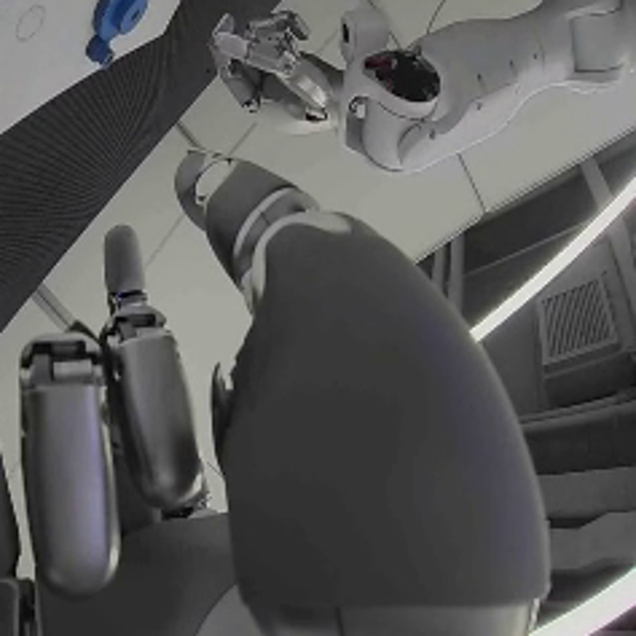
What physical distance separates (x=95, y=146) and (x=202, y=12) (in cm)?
24.4

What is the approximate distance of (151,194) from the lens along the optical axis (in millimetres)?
1187

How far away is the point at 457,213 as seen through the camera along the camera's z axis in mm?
1568

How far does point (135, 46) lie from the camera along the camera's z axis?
0.33 metres

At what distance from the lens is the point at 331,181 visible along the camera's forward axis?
1495mm

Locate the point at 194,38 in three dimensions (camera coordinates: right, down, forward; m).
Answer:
(-0.198, -0.400, 0.545)

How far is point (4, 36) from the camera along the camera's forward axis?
13.2cm

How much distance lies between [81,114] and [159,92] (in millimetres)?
303

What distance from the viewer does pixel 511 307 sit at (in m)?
1.84

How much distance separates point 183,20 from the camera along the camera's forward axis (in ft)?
1.41

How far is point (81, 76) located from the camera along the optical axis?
26.3cm

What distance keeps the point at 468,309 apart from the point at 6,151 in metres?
3.01

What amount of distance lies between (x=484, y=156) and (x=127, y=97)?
1.45 m

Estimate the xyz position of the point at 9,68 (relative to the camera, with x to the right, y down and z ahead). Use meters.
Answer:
(-0.193, -0.136, 0.156)

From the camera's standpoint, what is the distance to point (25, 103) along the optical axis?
7.98 inches

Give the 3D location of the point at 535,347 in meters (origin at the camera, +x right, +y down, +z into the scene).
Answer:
(1.791, 0.193, 2.783)
